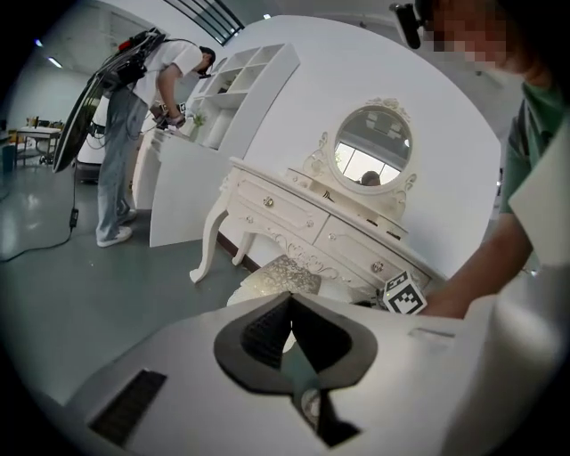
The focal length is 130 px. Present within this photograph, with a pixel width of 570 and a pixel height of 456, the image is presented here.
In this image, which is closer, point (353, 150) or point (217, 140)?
point (353, 150)

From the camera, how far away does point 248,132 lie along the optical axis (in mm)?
922

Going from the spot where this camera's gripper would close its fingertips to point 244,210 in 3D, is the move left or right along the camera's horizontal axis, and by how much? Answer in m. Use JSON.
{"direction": "left", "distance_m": 0.172}

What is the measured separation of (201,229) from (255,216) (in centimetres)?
83.6

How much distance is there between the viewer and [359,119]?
0.679m

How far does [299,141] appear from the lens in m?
0.839

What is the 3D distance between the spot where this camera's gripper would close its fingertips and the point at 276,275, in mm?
429

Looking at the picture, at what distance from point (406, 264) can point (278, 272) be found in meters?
0.449

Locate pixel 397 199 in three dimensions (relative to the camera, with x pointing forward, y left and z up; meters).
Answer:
(0.630, -0.626, 0.158)

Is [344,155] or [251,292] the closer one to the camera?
[251,292]

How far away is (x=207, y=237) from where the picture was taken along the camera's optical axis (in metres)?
0.627

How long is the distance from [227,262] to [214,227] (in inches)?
20.38

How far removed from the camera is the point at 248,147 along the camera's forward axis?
1.015 m

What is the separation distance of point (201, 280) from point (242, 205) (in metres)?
0.613

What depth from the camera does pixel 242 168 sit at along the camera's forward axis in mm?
502

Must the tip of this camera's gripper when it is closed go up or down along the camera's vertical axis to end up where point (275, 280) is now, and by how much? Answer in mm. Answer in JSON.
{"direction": "down", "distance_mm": 150}

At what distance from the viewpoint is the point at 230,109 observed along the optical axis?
42.51 inches

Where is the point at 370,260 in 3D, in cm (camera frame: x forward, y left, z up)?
(36.2, -25.0, -10.1)

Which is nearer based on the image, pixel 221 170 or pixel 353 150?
pixel 353 150

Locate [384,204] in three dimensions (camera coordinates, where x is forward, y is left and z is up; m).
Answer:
(0.660, -0.549, 0.127)

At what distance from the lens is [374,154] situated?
2.223 feet

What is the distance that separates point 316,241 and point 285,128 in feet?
2.961

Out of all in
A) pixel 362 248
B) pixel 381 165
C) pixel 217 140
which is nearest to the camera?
pixel 362 248

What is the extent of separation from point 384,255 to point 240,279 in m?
0.922

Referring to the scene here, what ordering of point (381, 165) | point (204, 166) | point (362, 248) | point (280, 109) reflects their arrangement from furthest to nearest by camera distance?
point (280, 109)
point (204, 166)
point (381, 165)
point (362, 248)

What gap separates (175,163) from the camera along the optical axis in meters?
0.617

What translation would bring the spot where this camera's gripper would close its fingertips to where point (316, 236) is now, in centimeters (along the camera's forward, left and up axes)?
(32.6, -9.0, 2.2)
